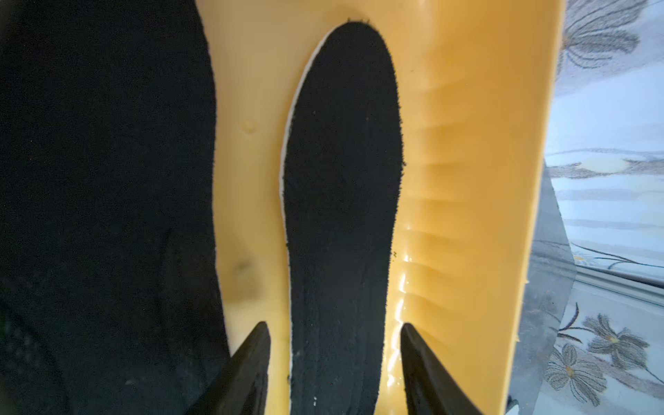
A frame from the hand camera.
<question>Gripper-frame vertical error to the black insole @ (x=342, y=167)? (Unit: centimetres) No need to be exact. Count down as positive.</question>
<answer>-5</answer>
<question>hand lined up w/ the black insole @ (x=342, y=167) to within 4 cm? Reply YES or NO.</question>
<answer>NO</answer>
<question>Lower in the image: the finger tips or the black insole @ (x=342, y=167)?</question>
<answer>the finger tips</answer>
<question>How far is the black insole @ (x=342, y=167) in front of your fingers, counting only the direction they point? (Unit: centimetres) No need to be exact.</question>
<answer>5</answer>
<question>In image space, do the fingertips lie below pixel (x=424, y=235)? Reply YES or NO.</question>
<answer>YES</answer>
